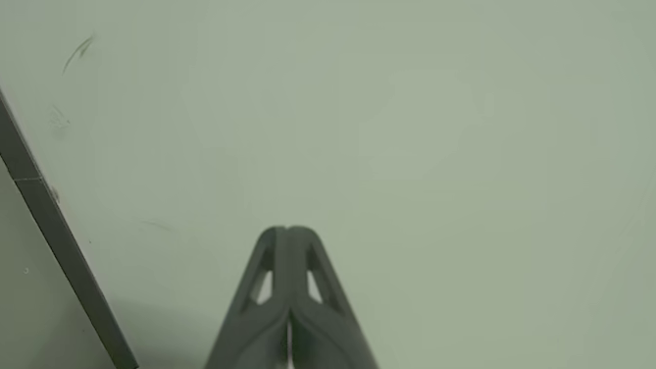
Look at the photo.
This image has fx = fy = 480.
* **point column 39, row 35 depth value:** 542 mm
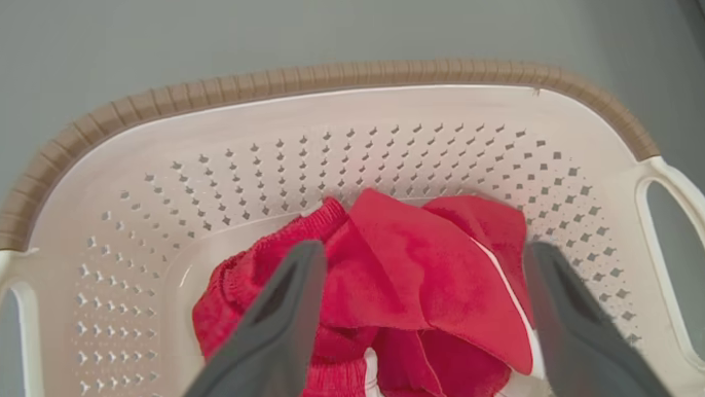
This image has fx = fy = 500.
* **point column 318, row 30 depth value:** 439 mm
